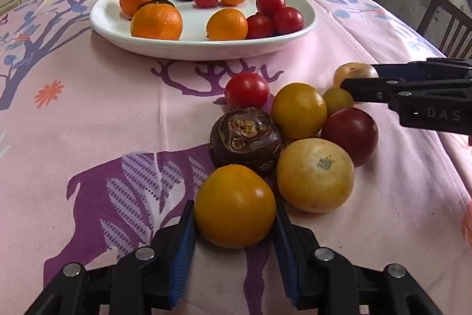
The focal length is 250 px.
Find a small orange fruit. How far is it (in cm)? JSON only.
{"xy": [235, 206], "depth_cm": 9.8}
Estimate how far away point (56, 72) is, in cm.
18.7
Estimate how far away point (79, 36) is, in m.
0.23
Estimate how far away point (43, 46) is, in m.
0.22
